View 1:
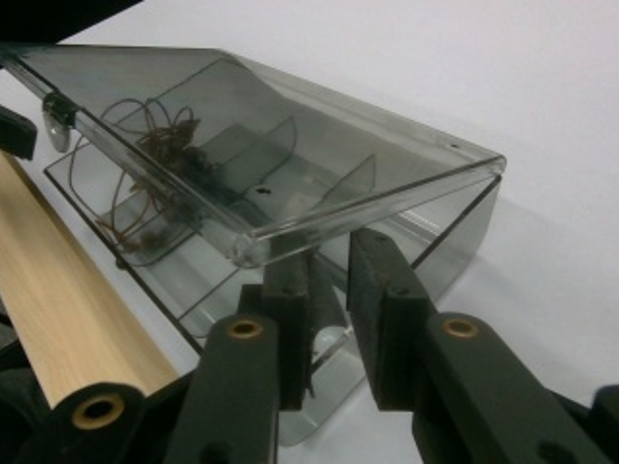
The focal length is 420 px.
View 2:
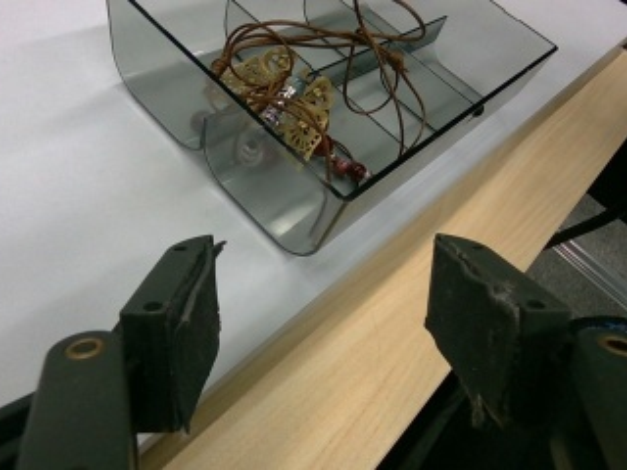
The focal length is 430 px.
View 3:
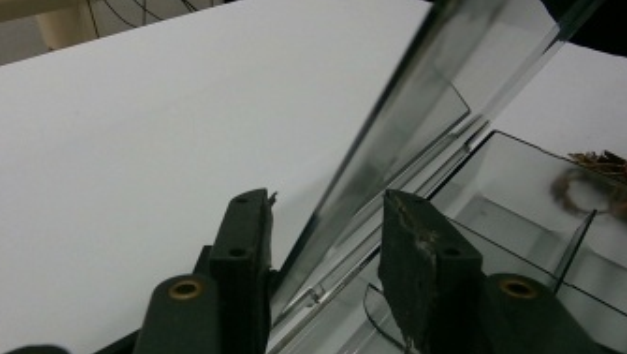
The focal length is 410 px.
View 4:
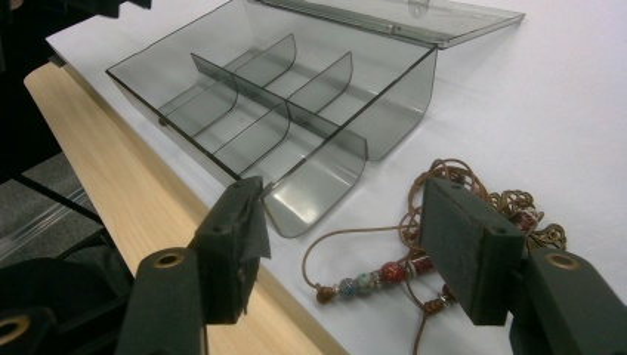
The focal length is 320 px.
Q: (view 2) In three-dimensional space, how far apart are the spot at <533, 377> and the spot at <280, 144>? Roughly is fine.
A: Close to 90mm.
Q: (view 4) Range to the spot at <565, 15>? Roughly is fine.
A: Depth: 230mm.
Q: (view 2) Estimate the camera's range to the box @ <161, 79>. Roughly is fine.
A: The depth is 158mm.
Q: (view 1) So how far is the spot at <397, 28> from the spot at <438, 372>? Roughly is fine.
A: approx 322mm
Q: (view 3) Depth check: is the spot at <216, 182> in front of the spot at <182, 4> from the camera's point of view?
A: yes
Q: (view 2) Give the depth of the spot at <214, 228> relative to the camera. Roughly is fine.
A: Close to 161mm.
